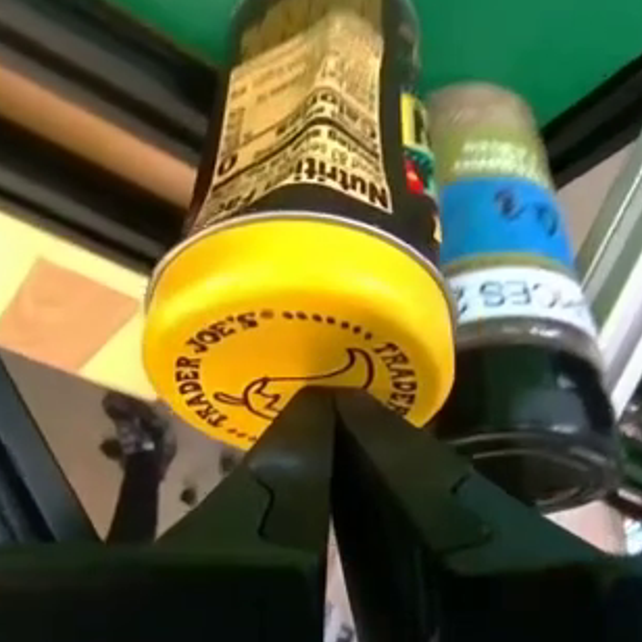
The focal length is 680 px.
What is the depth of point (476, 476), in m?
0.069
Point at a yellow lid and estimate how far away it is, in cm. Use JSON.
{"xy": [297, 303], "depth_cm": 9.8}
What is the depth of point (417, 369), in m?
0.103
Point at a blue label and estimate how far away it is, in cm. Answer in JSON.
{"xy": [501, 219], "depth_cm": 14.9}
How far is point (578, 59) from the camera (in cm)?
17.3
